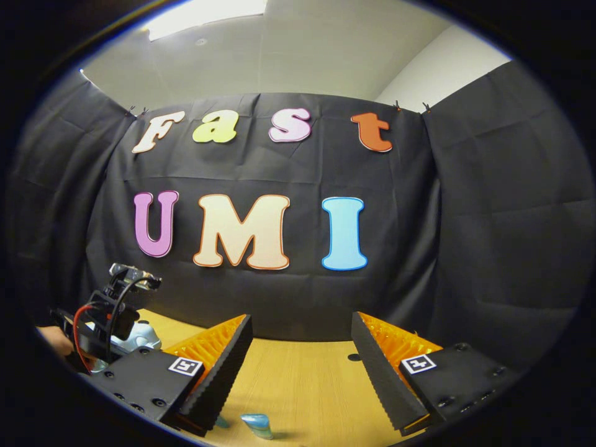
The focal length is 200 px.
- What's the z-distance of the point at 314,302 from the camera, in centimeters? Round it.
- The depth is 71 cm.
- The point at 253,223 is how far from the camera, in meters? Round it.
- About 0.76 m from the camera.
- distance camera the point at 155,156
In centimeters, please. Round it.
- Approximately 78 cm.
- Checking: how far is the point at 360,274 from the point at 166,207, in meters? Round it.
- Just about 0.86 m.
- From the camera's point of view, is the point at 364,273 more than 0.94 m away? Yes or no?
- no
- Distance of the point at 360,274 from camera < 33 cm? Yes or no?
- no
